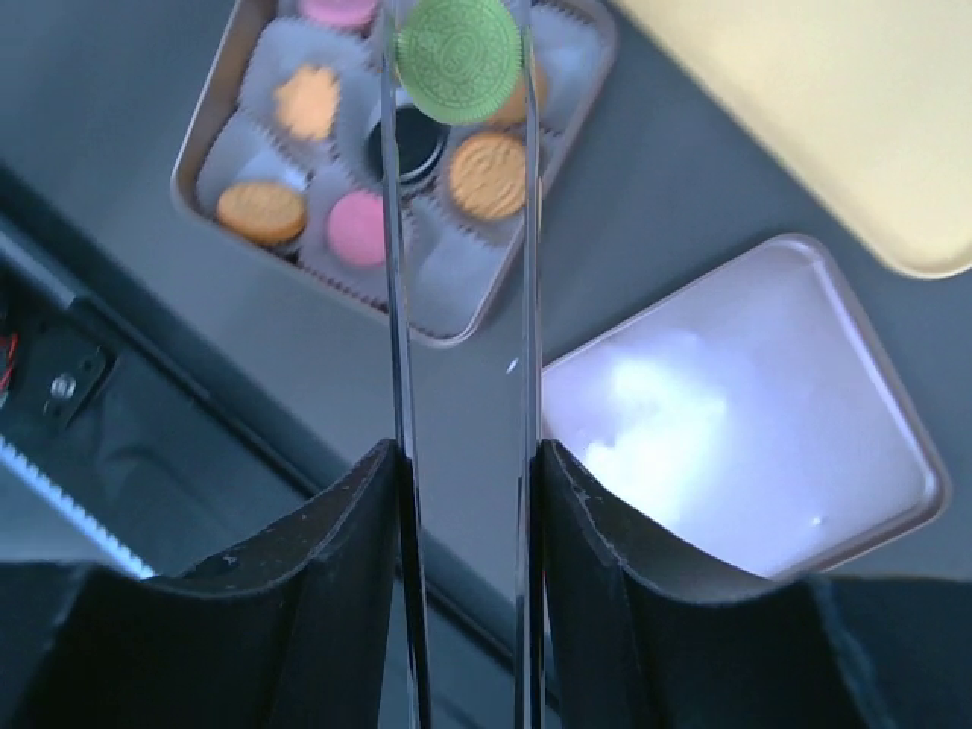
Say right or left: which way should the yellow tray at pixel [852, 90] move to be centred horizontally in this photo?
Answer: left
On the screen, to get to the yellow tray at pixel [852, 90], which vertical direction does the pink cookie at pixel [356, 220] need to take?
Answer: up
Would a person carrying the yellow tray at pixel [852, 90] over to the pink cookie at pixel [356, 220] have to move it toward the right or the left side of the photo?
Answer: left
